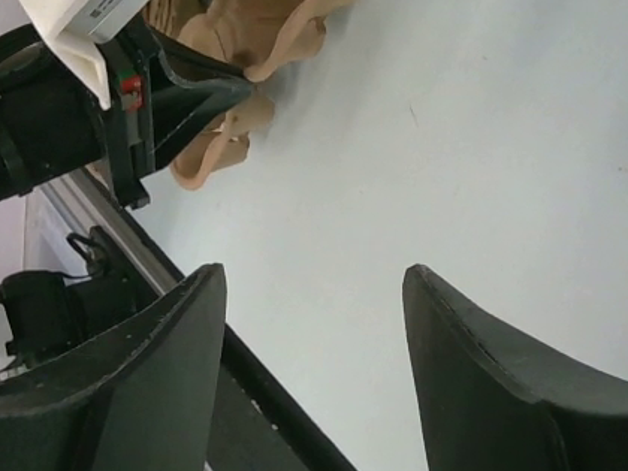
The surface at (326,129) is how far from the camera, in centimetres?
39 centimetres.
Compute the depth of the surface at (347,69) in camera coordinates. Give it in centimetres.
37 centimetres.
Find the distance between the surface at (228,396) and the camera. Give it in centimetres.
54 centimetres.
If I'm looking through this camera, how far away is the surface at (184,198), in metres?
0.54 metres.
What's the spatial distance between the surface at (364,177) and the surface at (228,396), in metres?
0.27 metres.
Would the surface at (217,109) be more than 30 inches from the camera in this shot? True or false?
False.
